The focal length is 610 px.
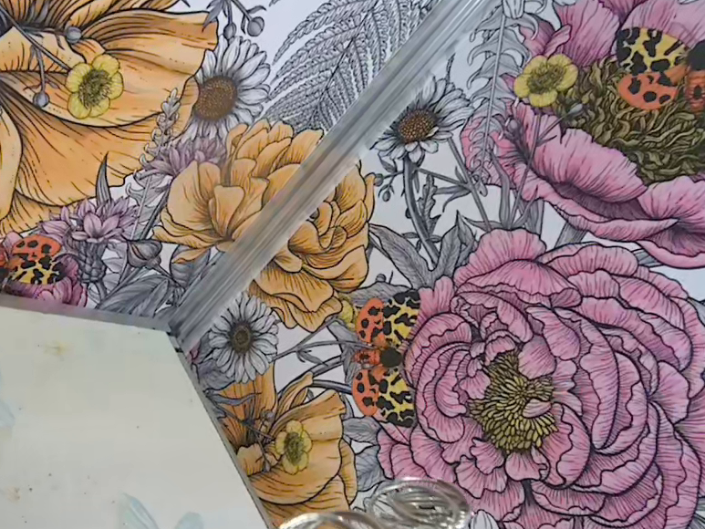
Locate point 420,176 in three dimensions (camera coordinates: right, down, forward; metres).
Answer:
(0.077, -0.101, 0.794)

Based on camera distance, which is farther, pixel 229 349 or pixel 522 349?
pixel 229 349

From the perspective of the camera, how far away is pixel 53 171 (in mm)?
596

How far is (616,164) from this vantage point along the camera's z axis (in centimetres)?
69.7

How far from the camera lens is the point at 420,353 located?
2.484 feet

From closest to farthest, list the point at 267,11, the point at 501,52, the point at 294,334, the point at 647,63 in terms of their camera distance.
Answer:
the point at 267,11
the point at 647,63
the point at 501,52
the point at 294,334

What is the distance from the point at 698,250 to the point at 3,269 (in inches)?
28.24

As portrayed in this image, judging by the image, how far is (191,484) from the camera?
0.662 metres

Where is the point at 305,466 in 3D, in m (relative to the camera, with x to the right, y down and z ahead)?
(-0.067, 0.249, 0.801)

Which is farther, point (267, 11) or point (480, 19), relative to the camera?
point (480, 19)

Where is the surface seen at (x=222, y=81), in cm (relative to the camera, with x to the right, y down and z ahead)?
(-14.5, -18.5, 66.0)

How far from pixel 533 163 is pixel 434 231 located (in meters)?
0.129

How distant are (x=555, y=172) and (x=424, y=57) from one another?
215 mm

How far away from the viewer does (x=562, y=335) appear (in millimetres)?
693

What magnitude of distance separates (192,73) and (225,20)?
5.9 centimetres

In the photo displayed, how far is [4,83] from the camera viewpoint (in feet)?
1.654

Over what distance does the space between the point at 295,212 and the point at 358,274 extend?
12.7cm

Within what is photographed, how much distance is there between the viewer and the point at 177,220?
0.761 meters

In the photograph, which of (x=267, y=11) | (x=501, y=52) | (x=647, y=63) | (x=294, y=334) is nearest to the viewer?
(x=267, y=11)

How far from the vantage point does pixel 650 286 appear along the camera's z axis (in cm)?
66.5

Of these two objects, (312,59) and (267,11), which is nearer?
(267,11)

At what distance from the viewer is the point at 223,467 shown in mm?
730
